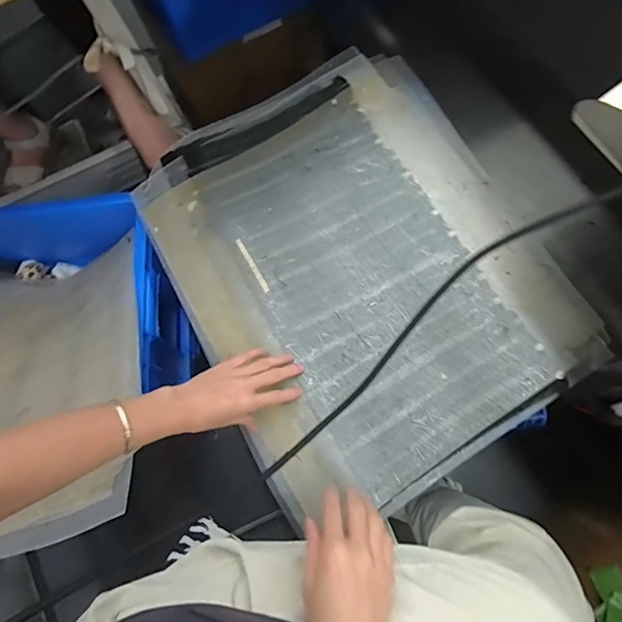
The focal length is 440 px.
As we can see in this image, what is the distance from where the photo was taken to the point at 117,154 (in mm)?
910

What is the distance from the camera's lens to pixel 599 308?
726 millimetres

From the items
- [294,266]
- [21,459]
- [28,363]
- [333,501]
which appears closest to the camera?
[21,459]

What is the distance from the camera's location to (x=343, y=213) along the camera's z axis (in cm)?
66.2

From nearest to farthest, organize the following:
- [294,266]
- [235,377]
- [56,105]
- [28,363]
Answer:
1. [235,377]
2. [294,266]
3. [28,363]
4. [56,105]

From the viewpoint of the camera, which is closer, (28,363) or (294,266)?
(294,266)

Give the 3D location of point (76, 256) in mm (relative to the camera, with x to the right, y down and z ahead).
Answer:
(-490, -120, 959)

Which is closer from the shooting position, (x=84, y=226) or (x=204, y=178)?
(x=204, y=178)

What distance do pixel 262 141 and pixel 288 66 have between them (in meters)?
0.565

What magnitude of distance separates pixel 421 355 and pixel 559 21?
118.1 centimetres

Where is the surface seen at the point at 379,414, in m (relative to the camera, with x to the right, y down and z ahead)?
(0.092, 0.133, 0.588)

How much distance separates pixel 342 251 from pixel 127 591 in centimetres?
45.3

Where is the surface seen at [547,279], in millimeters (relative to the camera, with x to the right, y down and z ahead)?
(329, -44, 585)

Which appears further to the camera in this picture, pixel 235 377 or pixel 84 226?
pixel 84 226

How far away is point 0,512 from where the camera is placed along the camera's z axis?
1.195 feet

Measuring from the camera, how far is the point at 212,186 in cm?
69.8

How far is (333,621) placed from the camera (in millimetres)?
360

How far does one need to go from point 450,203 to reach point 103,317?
57.1cm

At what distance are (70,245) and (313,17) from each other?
0.800 meters

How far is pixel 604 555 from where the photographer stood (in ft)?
2.167

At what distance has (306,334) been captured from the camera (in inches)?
24.43

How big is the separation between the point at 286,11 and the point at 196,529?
42.03 inches

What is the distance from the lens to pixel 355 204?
2.166 feet
